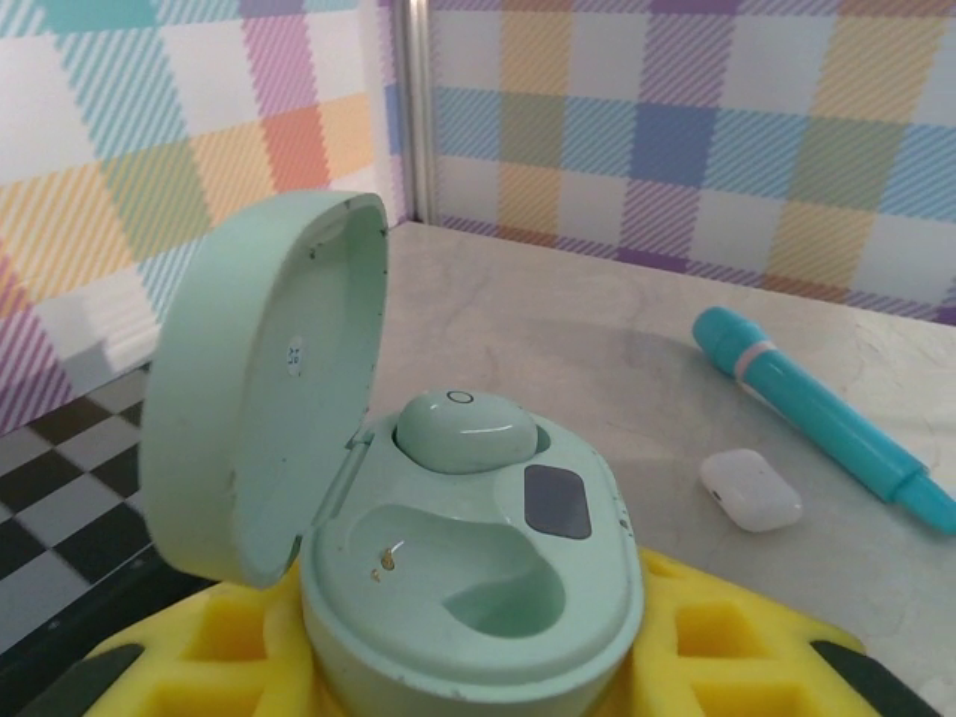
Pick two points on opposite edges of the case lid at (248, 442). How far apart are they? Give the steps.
Actual span ≈ 4.2 cm
Edge pixels: (221, 578), (298, 192)
Span in the image = √((298 - 221)² + (578 - 192)²) = 394 px
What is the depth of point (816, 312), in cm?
58.0
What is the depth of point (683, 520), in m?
0.362
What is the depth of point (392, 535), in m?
0.070
